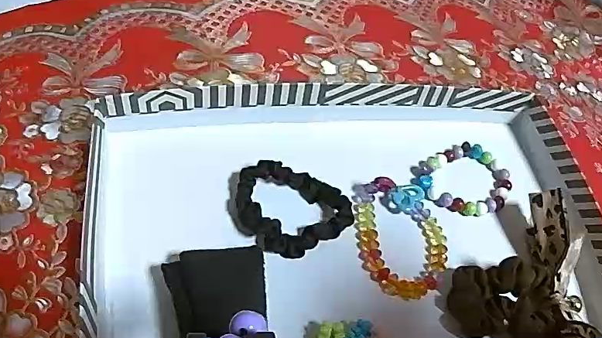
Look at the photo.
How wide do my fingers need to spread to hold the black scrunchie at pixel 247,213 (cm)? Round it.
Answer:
Around 7 centimetres.
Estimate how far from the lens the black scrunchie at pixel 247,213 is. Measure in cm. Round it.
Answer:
Around 28 centimetres.
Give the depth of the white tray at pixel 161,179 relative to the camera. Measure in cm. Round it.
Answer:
Around 30 centimetres.
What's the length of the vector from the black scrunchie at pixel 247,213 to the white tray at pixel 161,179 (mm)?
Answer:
Around 62 millimetres.
